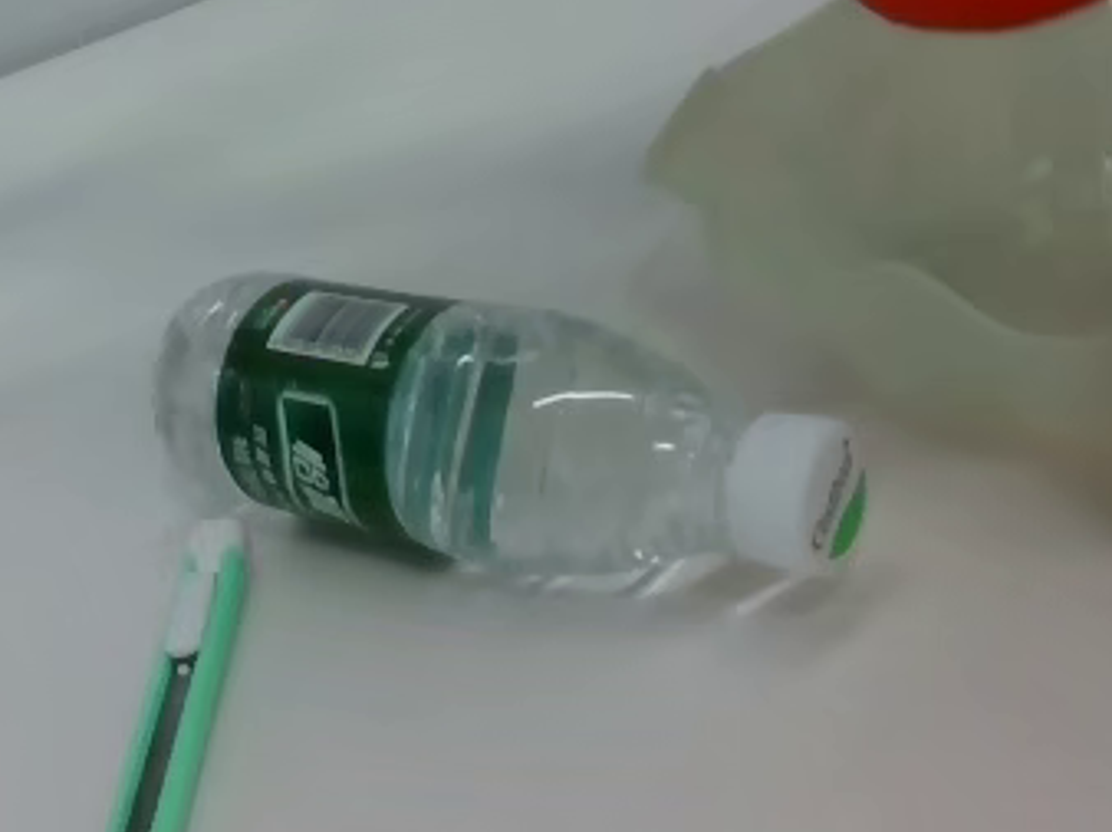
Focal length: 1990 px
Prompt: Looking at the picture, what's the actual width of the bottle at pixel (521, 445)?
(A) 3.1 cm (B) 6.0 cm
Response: B

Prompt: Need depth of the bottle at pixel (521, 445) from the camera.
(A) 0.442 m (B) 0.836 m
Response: A

